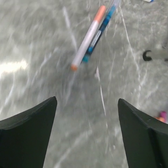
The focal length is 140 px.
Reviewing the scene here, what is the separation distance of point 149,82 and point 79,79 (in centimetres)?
16.1

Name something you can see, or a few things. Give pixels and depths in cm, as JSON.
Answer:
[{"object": "orange-capped white marker", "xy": [88, 38], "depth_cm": 24.0}, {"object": "blue pen", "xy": [99, 31], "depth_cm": 24.5}]

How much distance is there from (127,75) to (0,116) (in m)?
0.23

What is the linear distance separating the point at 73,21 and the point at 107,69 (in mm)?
104

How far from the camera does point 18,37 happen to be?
0.21 m

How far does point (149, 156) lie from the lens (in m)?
0.07

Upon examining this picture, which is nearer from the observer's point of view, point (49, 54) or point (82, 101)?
point (49, 54)

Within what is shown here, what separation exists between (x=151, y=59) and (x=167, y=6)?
0.12 meters

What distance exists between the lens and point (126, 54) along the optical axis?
27.0 cm

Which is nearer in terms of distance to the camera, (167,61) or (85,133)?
(85,133)

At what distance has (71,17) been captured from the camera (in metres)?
0.23

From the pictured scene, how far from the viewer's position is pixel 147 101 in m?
0.30

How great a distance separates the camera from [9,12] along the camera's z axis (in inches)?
7.99

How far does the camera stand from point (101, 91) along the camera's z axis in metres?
0.26

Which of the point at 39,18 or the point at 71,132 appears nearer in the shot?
the point at 39,18

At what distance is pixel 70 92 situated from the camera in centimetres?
24.5

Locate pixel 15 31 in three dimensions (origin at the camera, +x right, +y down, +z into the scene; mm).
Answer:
(-100, -79, 208)

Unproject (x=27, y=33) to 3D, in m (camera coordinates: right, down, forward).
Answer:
(-0.086, -0.077, 0.213)
